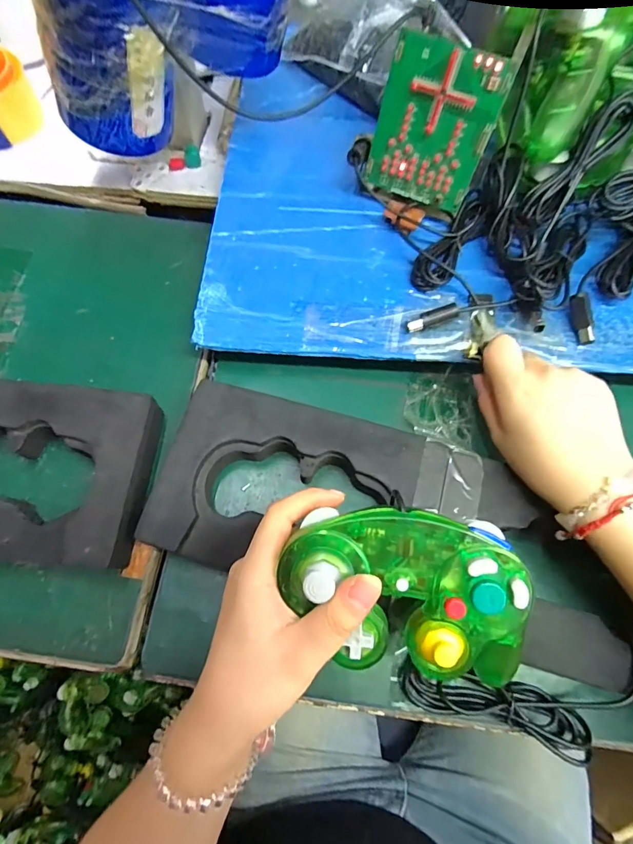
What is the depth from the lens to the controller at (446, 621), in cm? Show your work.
Opposite edges: (276, 574), (531, 610)
Physical span across the view ≈ 14.0 cm
Span in the image = √((531 - 276)² + (610 - 574)²) = 258 px
Focal length ≈ 410 px
Depth = focal length · physical span / span in the image = 410 · 14.0 / 258 = 22.2 cm
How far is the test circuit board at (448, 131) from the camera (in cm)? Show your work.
Opposite edges: (365, 182), (532, 27)
Physical span across the view ≈ 18.0 cm
Span in the image = √((532 - 365)² + (182 - 27)²) = 228 px
Depth = focal length · physical span / span in the image = 410 · 18.0 / 228 = 32.4 cm
